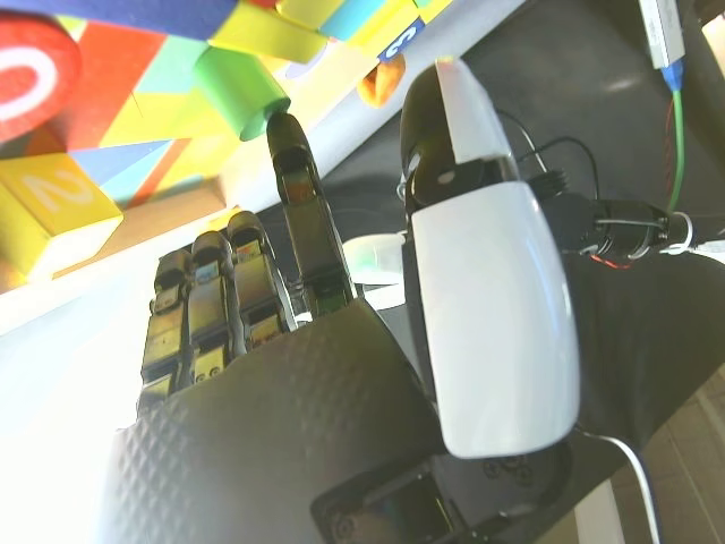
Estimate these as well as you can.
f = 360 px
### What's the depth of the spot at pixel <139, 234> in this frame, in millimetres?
169

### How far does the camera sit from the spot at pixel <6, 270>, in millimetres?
100

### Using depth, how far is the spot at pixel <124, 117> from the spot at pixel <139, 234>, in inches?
2.7

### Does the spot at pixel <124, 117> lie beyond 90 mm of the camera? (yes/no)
yes

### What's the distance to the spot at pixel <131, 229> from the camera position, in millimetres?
167

